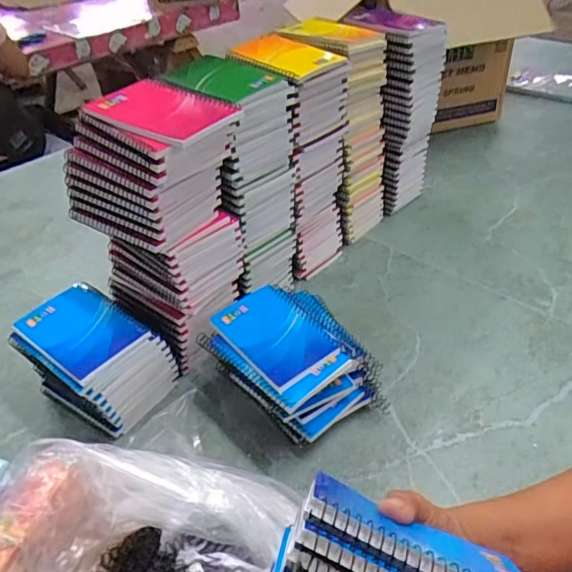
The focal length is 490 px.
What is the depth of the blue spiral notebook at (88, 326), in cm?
52.3
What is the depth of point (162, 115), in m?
0.458
